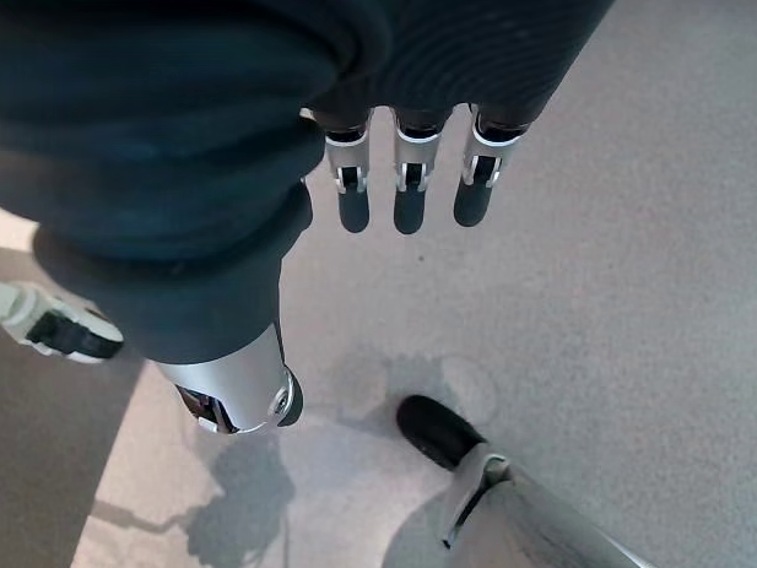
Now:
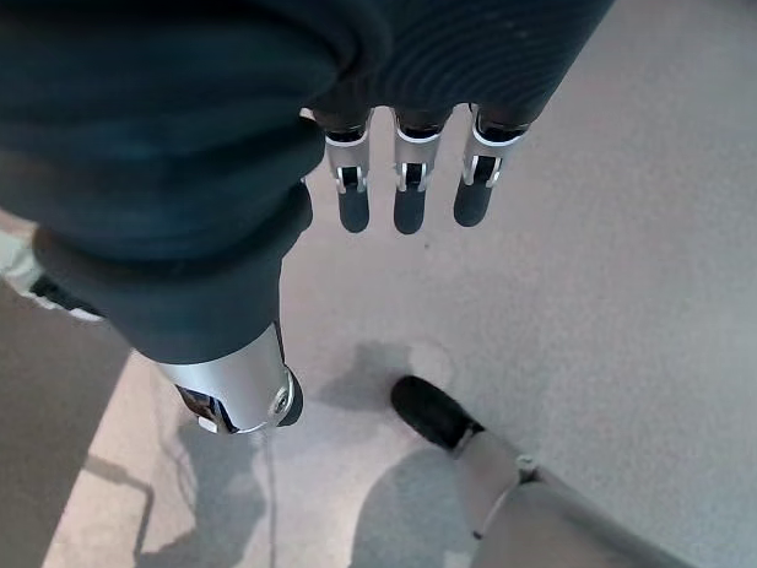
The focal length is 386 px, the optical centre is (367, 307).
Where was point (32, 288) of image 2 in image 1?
[29, 335]
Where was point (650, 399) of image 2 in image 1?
[680, 402]
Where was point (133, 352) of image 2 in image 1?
[134, 392]
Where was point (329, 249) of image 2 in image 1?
[323, 272]
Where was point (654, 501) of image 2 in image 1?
[696, 516]
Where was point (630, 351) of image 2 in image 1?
[651, 352]
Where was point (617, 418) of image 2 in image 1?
[645, 427]
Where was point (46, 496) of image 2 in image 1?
[55, 544]
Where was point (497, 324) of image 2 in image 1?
[503, 334]
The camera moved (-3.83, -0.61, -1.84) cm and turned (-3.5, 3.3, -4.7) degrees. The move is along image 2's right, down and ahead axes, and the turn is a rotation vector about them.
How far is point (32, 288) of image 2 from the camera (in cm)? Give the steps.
Match in image 1: (29, 335)
Lens distortion: small
With the camera's turn undone = (29, 335) rotated by (3.5, -3.3, 4.7) degrees = (-13, 282)
Parallax in x = -13 - 32 = -45 px
Pixels from centre = -13 - 367 = -380 px
Depth = (focal length × move right - pixels from centre × move ahead) / parallax = (386 × (-3.83) - (-380) × (-1.84)) / (-45) = (-1478.38 - 699.2) / (-45) = -2177.58 / (-45) = 48.4 cm
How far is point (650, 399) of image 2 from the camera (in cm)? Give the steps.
Match in image 1: (680, 402)
Lens distortion: small
With the camera's turn undone = (680, 402) rotated by (3.5, -3.3, 4.7) degrees = (633, 397)
Parallax in x = 633 - 650 = -17 px
Pixels from centre = 633 - 367 = 266 px
Depth = (focal length × move right - pixels from centre × move ahead) / parallax = (386 × (-3.83) - 266 × (-1.84)) / (-17) = (-1478.38 - (-489.44)) / (-17) = -988.94 / (-17) = 58.2 cm
